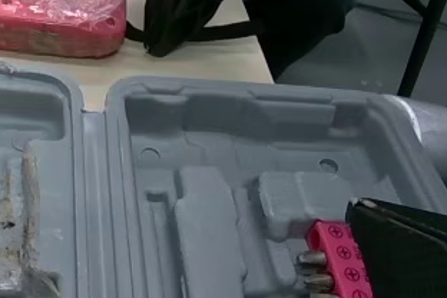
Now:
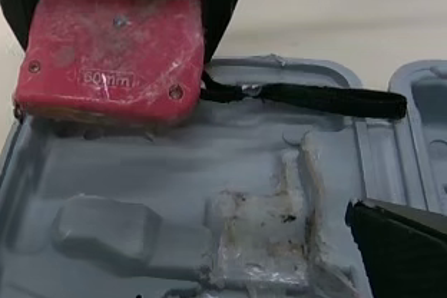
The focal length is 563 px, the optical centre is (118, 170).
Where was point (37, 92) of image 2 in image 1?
moved
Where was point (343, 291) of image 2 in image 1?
[49, 295]
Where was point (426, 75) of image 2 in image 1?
[138, 89]
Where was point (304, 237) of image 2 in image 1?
[21, 242]
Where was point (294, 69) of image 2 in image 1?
[22, 77]
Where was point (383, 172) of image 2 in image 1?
[93, 180]
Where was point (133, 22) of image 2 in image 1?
moved
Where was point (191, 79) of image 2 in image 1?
moved
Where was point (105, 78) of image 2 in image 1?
moved
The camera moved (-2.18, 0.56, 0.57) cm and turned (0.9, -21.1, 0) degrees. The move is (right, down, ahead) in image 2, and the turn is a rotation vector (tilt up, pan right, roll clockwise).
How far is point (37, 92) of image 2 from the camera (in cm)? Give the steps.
Match in image 1: it moved, so can't triangulate
Depth ≈ 16.8 cm
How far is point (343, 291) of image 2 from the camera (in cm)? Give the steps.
Match in image 1: (49, 295)
Lens distortion: small
Without the rotation = (49, 295) rotated by (-0.9, 21.1, 0) degrees = (260, 307)
Disparity in x = 260 - 343 = -83 px
Pixels from centre = 260 - 118 = 142 px
Depth = (focal length · move right - pixels from centre · move ahead) / disparity = (563 · (-2.18) - 142 · 0.57) / (-83) = (-1227.34 - 80.94) / (-83) = -1308.28 / (-83) = 15.8 cm
